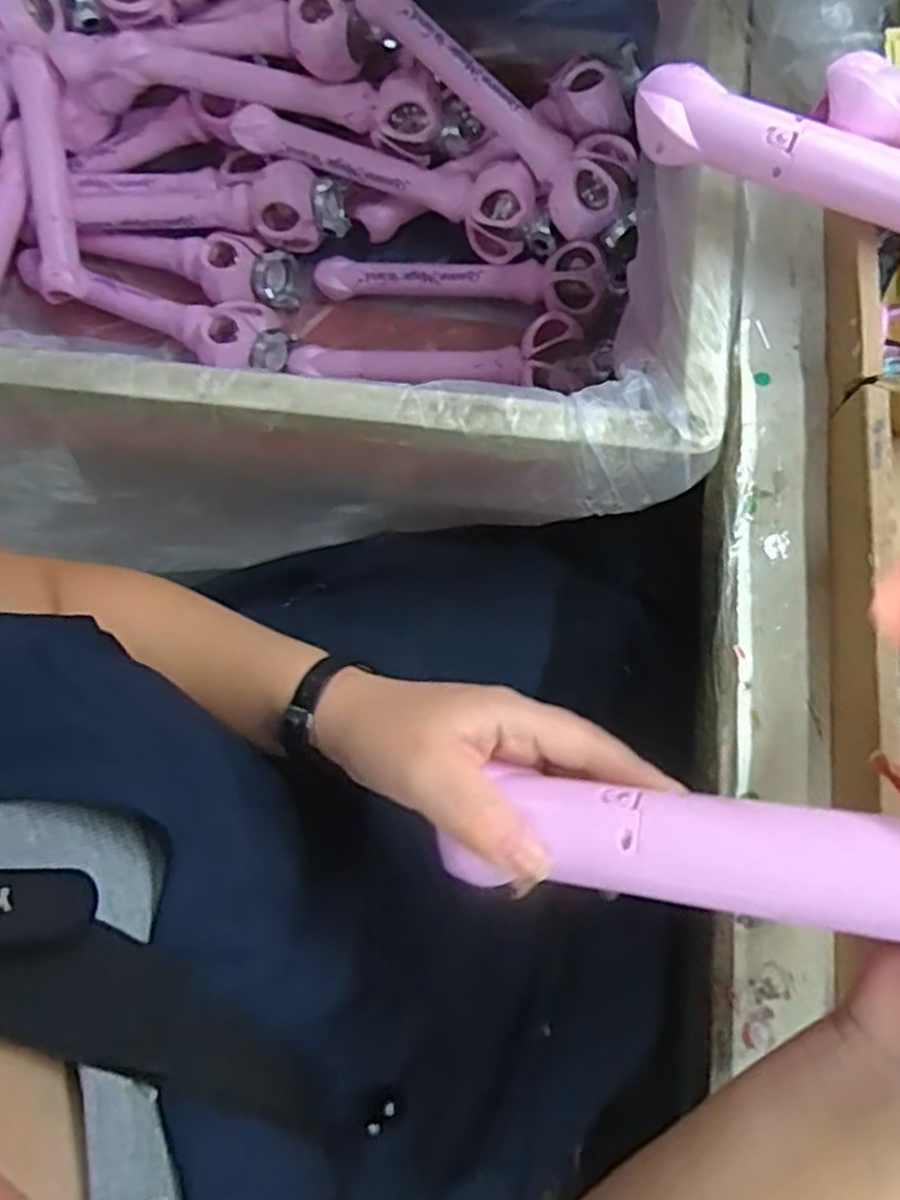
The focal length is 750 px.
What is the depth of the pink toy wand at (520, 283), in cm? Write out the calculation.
Edges: (314, 279), (609, 279)
True size: about 33.2 cm
Size in pixels = 609 - 314 = 295 px
Distance from the camera = focal length * true size / size in pixels = 750 * 33.2 / 295 = 84.4 cm
